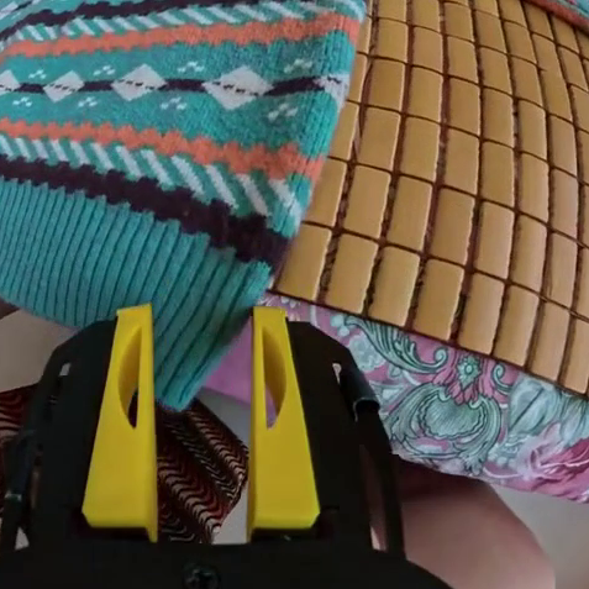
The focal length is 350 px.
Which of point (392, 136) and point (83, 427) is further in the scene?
point (392, 136)

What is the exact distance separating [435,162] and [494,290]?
75mm

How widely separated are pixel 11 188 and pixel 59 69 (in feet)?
0.34

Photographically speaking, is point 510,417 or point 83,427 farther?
point 510,417

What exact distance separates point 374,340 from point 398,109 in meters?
0.13

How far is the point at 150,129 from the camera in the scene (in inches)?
7.02

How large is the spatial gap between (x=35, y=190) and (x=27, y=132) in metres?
0.05

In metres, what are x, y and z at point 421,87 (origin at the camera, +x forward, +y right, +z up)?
(0.191, 0.084, 0.124)

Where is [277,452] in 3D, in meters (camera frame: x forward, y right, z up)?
(0.070, -0.003, -0.034)

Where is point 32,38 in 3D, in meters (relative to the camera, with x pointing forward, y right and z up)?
(0.194, -0.207, 0.230)

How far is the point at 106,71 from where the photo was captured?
18.9 cm

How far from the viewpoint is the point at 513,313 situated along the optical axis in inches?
6.78

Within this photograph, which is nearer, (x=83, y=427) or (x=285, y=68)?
(x=83, y=427)

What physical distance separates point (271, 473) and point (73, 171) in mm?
206

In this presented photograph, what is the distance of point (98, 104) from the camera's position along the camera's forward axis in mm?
185

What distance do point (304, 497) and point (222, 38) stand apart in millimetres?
239

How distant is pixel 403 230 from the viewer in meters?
0.18

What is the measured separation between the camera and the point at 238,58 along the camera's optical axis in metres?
0.18

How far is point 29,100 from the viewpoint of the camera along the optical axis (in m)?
0.19

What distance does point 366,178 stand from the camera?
0.19 m

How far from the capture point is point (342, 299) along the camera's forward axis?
0.585 ft
